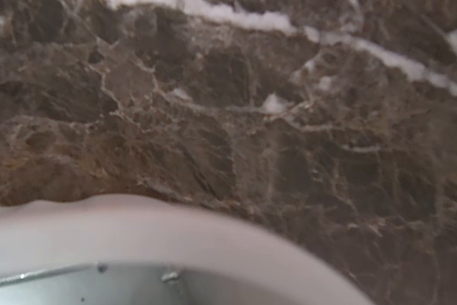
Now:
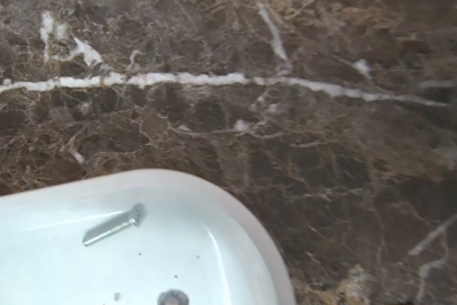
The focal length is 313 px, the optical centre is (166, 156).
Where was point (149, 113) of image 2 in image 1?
[123, 57]
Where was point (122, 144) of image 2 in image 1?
[66, 107]
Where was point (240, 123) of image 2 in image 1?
[272, 100]
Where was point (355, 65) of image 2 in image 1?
[448, 36]
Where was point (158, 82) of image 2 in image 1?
[144, 3]
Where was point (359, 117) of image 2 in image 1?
[439, 118]
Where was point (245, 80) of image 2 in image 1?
[291, 29]
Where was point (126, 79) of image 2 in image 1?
out of view
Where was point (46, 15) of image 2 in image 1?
out of view
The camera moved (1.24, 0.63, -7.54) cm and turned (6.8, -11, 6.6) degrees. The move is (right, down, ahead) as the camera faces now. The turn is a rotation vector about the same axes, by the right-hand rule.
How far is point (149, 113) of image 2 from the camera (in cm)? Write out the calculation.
Match in image 1: (123, 57)
Lens distortion: small, but non-square pixels can throw off triangulation
Estimated depth ≈ 17.7 cm
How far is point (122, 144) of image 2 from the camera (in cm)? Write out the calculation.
Match in image 1: (66, 107)
Lens distortion: small
Corrected for the turn = (66, 107) rotated by (-6.8, 11, -6.6) degrees = (127, 154)
Parallax in y = 154 - 144 = 10 px
Pixels from centre = 154 - 156 = -2 px
Depth = (focal length · move down - pixels from centre · move ahead) / parallax = (313 · 0.63 - (-2) · (-7.54)) / 10 = (197.19 - 15.08) / 10 = 182.11 / 10 = 18.2 cm
